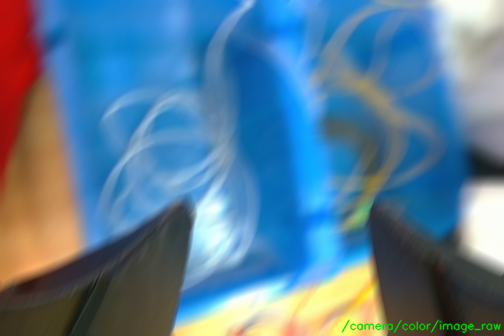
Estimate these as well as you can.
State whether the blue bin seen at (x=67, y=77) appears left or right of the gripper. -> Should be left.
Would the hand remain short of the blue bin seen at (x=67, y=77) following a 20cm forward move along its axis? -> No
